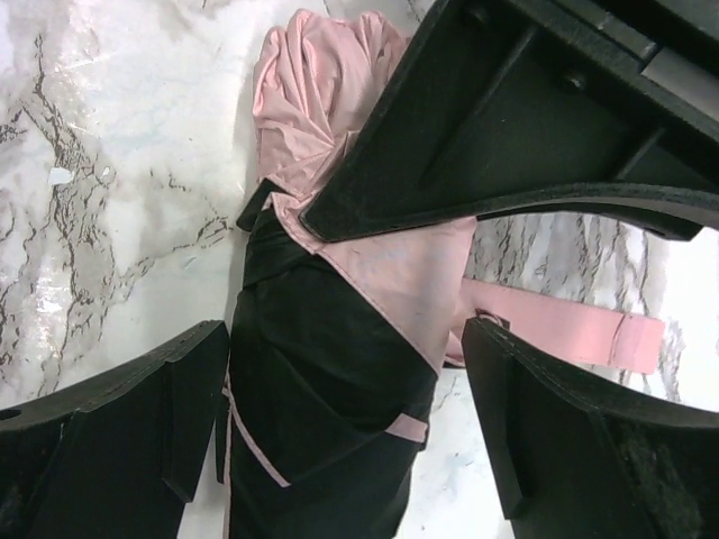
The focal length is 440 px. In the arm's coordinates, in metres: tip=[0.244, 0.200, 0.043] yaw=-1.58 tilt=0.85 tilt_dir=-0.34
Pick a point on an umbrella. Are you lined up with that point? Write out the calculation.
Umbrella: pixel (337, 416)
Where the gripper would land if lowered straight down: (344, 330)
Gap right in the image: about -0.009 m
Gap up in the image: about -0.022 m
Image right, in the arm's axes = (cos(yaw), sin(yaw)) = (cos(-1.58), sin(-1.58)) = (-0.009, -1.000)
Image up, in the arm's axes = (-sin(yaw), cos(yaw)) = (1.000, -0.009)
Move = gap right * image right + gap up * image up = -0.009 * (-0.009, -1.000) + (-0.022) * (1.000, -0.009) = (-0.022, 0.009) m
New position = tip + move = (0.244, 0.200) + (-0.022, 0.009) = (0.222, 0.209) m
Distance to move = sqrt((-0.022)^2 + 0.009^2) = 0.024 m
Lined up (within 0.02 m)? 0.024 >= 0.02, so no
